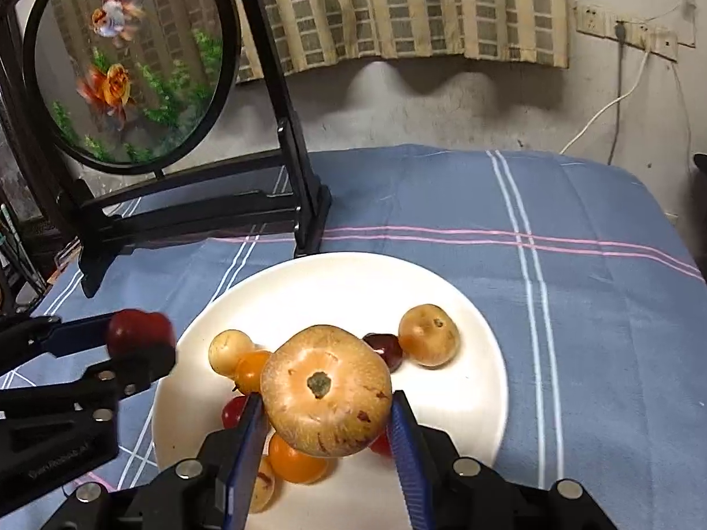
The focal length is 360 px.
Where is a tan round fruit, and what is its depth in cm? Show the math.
Position in the image: (326, 386)
Edges: (281, 345), (371, 441)
Span in the image = sqrt((371 - 281)^2 + (441 - 345)^2) = 132 px
Real span ≈ 4.4 cm
Distance from the camera = focal length * real span / span in the image = 360 * 4.4 / 132 = 12.0 cm
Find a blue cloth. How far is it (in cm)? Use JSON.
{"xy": [624, 295], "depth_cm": 23.6}
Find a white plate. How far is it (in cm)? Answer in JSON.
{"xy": [345, 521], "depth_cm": 19.1}
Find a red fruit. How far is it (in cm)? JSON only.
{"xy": [133, 328], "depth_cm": 16.4}
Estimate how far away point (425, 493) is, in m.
0.070
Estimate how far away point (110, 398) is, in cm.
11.9
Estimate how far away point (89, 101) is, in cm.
28.8
